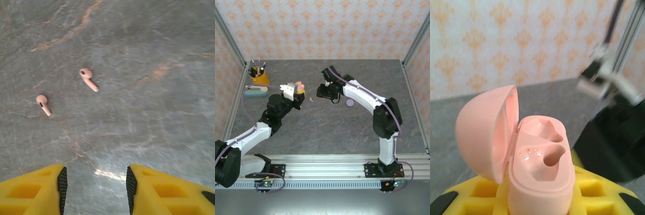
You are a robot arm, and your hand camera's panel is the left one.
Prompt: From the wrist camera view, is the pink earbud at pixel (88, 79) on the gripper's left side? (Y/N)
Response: Y.

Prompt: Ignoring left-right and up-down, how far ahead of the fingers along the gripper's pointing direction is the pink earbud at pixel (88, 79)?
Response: Approx. 14.5 cm.

